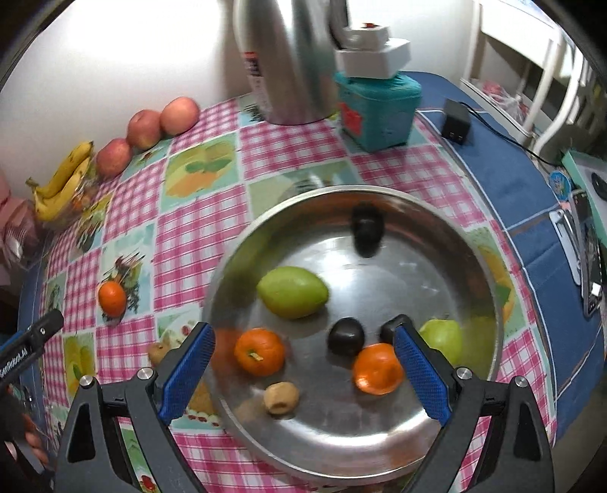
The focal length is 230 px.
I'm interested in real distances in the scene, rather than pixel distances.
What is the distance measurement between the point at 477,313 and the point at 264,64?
1.102 feet

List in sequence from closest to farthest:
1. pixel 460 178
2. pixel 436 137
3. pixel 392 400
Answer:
pixel 392 400 → pixel 460 178 → pixel 436 137

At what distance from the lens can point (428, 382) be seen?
0.227 ft

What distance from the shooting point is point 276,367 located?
0.152 metres

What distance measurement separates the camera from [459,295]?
0.534 ft

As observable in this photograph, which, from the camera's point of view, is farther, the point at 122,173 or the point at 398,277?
the point at 122,173

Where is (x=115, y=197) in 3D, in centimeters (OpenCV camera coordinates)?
(-31.3, -10.6, 28.7)

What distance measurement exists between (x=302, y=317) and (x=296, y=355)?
3.1 centimetres

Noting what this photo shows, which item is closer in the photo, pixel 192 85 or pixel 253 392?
pixel 253 392

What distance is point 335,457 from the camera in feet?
0.399

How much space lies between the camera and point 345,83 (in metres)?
0.186

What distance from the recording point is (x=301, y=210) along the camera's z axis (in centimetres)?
19.2

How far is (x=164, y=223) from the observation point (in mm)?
244

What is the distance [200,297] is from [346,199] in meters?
0.158

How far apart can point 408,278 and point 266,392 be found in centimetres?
14.5

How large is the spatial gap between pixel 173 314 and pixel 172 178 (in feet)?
0.629

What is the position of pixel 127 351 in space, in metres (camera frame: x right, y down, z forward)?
(-0.194, 0.100, 0.189)

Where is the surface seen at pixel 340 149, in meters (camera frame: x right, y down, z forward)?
(0.044, -0.132, 0.250)

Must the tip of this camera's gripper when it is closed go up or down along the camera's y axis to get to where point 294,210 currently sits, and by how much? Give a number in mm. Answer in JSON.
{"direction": "up", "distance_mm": 78}

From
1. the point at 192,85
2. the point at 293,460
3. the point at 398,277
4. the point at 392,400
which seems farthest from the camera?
the point at 192,85

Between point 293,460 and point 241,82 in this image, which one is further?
point 241,82

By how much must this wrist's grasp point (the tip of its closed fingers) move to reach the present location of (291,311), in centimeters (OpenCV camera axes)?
(-0.9, -0.1, 3.0)

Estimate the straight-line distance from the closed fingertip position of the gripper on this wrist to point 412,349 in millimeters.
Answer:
63

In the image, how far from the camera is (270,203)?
0.230 meters

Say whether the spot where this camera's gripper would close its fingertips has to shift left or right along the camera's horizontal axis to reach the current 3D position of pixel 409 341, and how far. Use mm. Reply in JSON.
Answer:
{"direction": "right", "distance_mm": 46}

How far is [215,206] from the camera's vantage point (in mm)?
240

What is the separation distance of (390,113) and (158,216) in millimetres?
294
